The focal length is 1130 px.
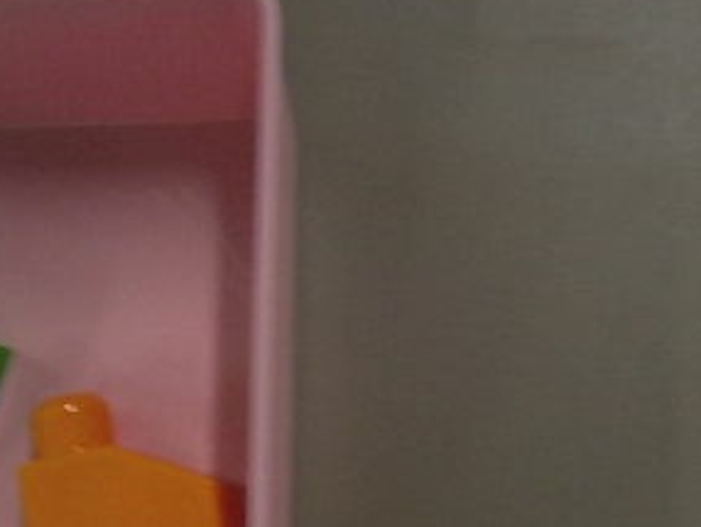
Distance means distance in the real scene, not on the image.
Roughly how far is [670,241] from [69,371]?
8.66 inches

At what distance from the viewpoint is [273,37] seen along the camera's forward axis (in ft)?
1.054

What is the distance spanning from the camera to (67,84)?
396 millimetres

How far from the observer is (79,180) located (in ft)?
1.398

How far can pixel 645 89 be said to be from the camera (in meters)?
0.413

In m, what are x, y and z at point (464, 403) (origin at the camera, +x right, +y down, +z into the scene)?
(0.040, 0.049, 0.396)

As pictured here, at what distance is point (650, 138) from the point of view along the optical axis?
16.09 inches

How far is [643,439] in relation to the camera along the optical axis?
0.387 meters

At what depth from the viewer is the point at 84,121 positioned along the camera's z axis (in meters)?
0.427

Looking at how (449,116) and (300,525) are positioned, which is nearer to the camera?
(300,525)

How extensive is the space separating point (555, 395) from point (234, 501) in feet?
0.384

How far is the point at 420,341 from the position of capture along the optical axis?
0.402 m

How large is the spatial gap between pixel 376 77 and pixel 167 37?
9.1 cm

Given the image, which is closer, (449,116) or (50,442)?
(50,442)

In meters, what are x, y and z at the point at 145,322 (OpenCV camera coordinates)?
(-0.074, 0.021, 0.412)

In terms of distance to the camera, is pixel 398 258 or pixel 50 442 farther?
pixel 398 258

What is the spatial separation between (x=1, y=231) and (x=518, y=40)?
20.2 centimetres

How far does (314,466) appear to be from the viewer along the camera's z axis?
39.6cm

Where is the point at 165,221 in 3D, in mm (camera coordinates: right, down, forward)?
(-67, -15, 420)

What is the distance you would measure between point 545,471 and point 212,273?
139 mm

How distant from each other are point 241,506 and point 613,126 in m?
0.189
